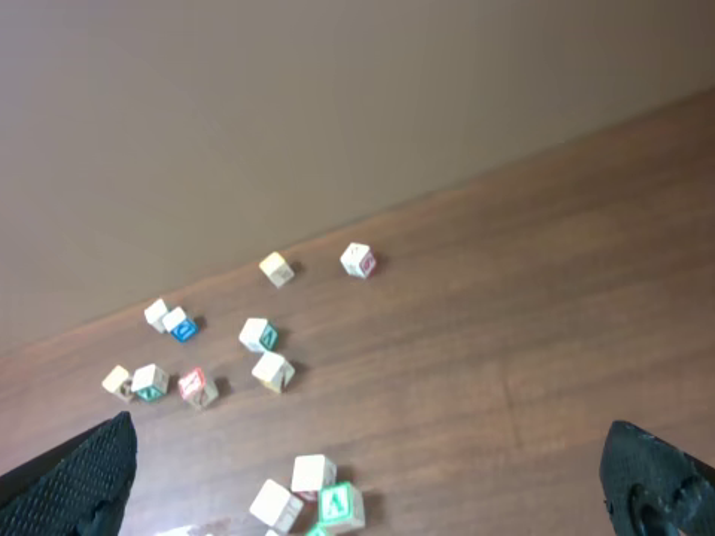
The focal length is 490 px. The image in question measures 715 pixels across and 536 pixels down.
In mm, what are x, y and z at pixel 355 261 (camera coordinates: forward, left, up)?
(601, 2, 8)

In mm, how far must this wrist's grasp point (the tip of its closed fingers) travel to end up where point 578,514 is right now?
344

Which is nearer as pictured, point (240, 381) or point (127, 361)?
point (240, 381)

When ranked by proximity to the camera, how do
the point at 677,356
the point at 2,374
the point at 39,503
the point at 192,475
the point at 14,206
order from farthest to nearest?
the point at 2,374
the point at 14,206
the point at 192,475
the point at 677,356
the point at 39,503

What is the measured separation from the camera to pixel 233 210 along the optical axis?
2.214 feet

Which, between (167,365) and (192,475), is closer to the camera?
(192,475)

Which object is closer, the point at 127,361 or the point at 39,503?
the point at 39,503

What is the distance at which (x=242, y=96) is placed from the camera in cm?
56.4

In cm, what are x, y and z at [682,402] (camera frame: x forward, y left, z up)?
(37.8, -26.1, -10.8)

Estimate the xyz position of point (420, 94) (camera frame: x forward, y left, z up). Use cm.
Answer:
(58.0, -7.7, 20.9)

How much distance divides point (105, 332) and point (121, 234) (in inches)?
6.92

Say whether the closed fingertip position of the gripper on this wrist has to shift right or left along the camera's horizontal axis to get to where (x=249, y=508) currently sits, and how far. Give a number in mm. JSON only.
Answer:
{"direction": "left", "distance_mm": 106}

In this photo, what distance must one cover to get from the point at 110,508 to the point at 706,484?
0.318 feet

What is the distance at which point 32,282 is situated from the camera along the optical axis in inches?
28.85

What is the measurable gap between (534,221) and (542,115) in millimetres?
151

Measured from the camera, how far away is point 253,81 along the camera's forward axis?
21.83 inches

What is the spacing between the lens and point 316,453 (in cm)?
47.7

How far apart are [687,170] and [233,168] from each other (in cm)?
54.1

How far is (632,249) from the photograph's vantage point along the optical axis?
488 mm

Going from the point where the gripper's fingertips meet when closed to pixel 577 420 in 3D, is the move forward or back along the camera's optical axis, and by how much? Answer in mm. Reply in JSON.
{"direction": "forward", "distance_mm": 306}

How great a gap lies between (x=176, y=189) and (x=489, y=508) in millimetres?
525

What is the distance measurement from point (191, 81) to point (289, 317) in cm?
30.2

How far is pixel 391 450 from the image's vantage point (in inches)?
17.70

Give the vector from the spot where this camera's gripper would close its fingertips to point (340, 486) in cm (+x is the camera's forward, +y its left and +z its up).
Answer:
(31.9, 1.7, -15.3)

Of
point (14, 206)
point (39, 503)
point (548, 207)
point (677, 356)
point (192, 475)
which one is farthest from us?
point (14, 206)

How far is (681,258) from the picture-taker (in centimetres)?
46.0

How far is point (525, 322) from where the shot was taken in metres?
0.482
